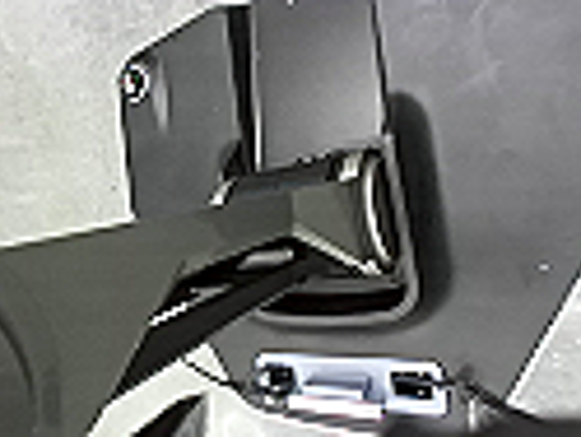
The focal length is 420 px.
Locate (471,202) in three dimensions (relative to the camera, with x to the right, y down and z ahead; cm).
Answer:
(16.6, -1.5, 38.9)

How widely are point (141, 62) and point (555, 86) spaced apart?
52.0 cm

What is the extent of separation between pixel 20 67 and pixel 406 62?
123.2cm

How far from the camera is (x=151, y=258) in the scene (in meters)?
0.181

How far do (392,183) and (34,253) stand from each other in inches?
12.13

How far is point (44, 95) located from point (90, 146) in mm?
230

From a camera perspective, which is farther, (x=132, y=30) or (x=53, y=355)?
(x=132, y=30)

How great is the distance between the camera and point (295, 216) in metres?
0.298

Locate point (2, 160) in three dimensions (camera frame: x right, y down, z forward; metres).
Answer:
(-0.933, -0.189, 1.339)

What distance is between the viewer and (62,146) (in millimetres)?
1171

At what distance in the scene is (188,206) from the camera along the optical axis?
23.22 inches

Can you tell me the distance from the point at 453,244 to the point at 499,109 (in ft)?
0.420

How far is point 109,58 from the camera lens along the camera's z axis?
102.9cm

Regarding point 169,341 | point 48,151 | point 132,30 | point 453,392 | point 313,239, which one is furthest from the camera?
point 48,151

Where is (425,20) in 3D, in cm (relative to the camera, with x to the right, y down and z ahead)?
(13.0, -19.2, 40.9)

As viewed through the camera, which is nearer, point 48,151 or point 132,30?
point 132,30

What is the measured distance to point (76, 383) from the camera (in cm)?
14.5

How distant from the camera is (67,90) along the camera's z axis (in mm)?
1123

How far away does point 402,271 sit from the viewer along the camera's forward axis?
40.5cm

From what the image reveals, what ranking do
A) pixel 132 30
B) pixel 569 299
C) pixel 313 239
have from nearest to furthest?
pixel 313 239 < pixel 569 299 < pixel 132 30

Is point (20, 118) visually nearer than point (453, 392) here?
No

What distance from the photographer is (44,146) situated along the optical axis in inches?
47.77

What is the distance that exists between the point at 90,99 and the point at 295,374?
0.928m
